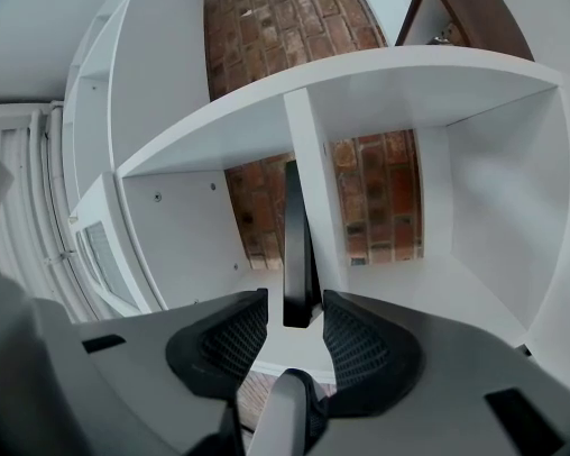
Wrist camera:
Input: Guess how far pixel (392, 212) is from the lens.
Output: 36.5 cm.
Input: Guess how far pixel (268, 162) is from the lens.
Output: 41.5 cm.
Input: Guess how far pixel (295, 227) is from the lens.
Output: 11.1 cm.
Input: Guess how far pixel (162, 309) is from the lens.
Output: 23.0 cm.
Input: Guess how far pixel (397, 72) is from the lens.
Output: 6.3 cm.
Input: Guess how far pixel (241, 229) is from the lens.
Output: 50.9 cm.
